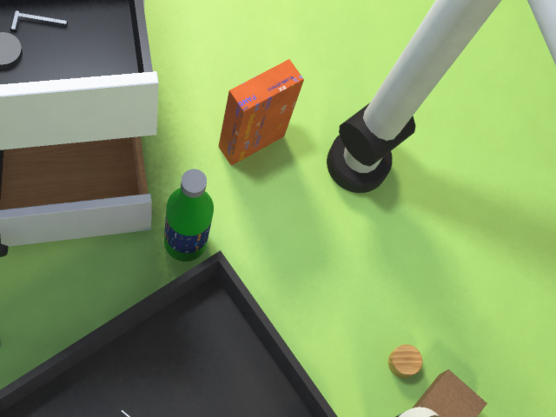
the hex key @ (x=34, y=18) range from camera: 93.9 cm
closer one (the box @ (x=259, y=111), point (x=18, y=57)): point (x=18, y=57)
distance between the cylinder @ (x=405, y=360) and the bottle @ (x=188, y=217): 36.5 cm
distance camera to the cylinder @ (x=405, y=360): 123.9 cm
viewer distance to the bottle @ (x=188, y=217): 112.2 cm
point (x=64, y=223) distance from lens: 118.6 cm
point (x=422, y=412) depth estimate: 109.8 cm
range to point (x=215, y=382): 121.5 cm
